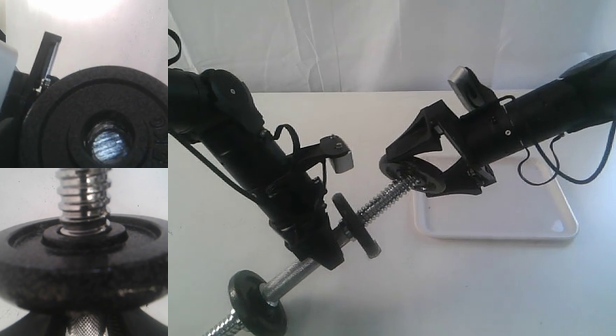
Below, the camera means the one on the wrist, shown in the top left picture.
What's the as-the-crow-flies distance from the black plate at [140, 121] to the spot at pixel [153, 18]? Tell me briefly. I get 23.4 cm.
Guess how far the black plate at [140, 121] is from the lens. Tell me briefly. Looks like 9.6 cm.
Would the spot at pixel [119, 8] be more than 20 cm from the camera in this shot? Yes.
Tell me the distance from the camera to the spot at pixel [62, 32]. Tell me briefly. About 54.3 cm.
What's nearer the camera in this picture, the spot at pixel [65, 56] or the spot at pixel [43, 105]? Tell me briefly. The spot at pixel [43, 105], I think.
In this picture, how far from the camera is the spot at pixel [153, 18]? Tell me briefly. 29.5 cm.
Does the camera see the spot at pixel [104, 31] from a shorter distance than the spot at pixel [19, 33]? Yes.
